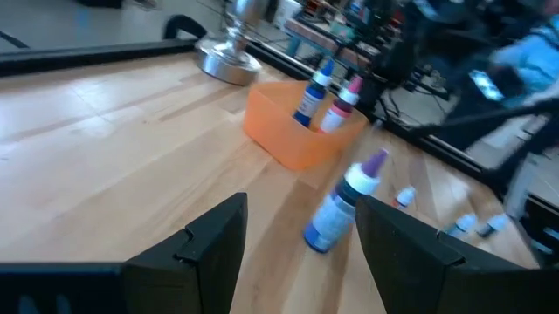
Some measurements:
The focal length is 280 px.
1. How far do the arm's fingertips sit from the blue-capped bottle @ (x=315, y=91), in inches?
15.1in
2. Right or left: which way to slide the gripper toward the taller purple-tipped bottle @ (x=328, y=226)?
Right
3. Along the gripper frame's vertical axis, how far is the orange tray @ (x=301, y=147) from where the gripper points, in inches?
2.2in down
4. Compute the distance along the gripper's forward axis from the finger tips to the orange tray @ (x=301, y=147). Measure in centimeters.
25.5cm
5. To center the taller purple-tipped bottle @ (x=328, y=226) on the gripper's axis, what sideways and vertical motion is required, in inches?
1.3in right, 3.7in down
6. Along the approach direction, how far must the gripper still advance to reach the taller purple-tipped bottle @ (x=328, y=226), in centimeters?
13.4cm
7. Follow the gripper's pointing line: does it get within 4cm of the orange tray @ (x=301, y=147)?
Nope
